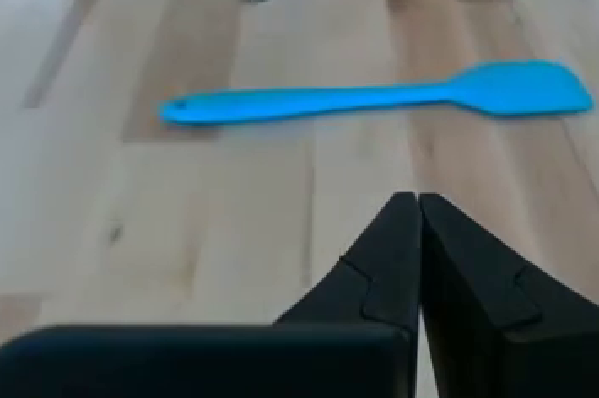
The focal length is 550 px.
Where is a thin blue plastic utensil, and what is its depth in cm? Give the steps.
Position in the image: (513, 86)
Edge pixels: (180, 98), (582, 86)
Size in pixels = √((582 - 180)² + (98 - 86)²) = 402 px
True size ≈ 20.1 cm
Depth = focal length × true size / size in pixels = 550 × 20.1 / 402 = 27.5 cm
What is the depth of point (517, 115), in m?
0.271
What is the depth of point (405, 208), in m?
0.093
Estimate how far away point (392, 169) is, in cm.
24.4
